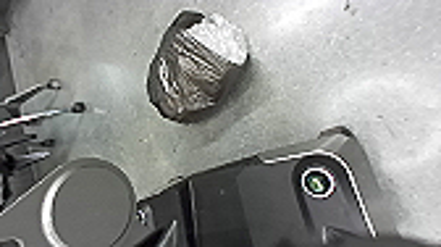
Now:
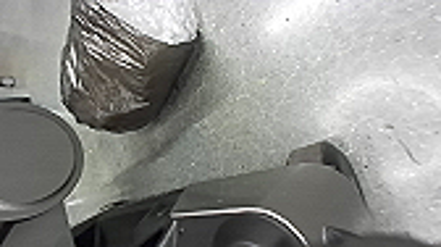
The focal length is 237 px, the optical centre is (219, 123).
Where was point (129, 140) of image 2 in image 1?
[184, 131]
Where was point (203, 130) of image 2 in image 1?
[250, 121]
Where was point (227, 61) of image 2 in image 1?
[269, 73]
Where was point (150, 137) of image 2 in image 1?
[203, 128]
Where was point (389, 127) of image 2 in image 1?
[380, 117]
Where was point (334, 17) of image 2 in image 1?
[345, 47]
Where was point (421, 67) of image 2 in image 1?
[398, 80]
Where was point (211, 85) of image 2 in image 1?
[256, 89]
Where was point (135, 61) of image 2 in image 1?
[215, 75]
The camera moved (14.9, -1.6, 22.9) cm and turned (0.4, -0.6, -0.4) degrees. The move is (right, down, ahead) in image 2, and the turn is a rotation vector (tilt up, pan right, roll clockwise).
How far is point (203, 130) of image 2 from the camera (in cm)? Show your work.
Same point in image 1: (250, 121)
Lens distortion: small
With the camera's turn undone = (250, 121) rotated by (-0.4, 0.6, 0.4) degrees = (253, 123)
Parallax in x = 253 - 203 = 50 px
Pixels from centre = 253 - 219 = 34 px
Depth = (focal length * move right - pixels from centre * move ahead) / parallax = (237 * 14.9 - 34 * 22.9) / 50 = (3531.3 - 778.6) / 50 = 2752.7 / 50 = 55.1 cm
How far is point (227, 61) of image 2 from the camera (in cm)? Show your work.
Same point in image 1: (269, 73)
Lens distortion: small
With the camera's turn undone = (269, 73) rotated by (-0.4, 0.6, 0.4) degrees = (272, 75)
Parallax in x = 272 - 227 = 45 px
Pixels from centre = 272 - 219 = 53 px
Depth = (focal length * move right - pixels from centre * move ahead) / parallax = (237 * 14.9 - 53 * 22.9) / 45 = (3531.3 - 1213.7) / 45 = 2317.6 / 45 = 51.5 cm
